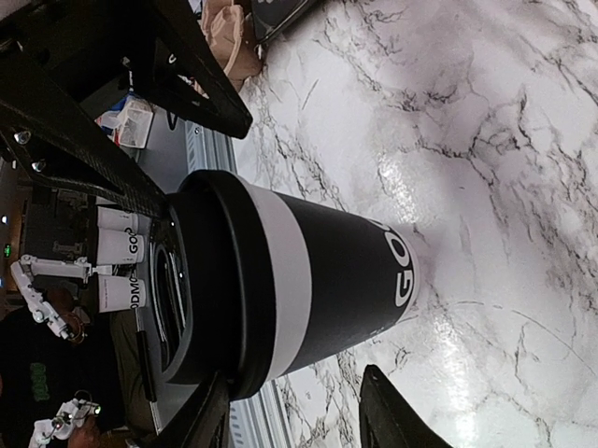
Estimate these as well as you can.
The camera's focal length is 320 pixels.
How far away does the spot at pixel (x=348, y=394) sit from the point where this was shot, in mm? 196 millimetres
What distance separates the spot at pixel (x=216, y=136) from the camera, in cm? 38.7 centimetres
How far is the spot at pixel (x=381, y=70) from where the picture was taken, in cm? 19.4 centimetres
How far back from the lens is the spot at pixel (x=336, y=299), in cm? 11.0 centimetres
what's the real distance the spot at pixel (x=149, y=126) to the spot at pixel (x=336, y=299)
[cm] 73.0 centimetres
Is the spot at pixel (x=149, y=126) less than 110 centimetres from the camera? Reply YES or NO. YES
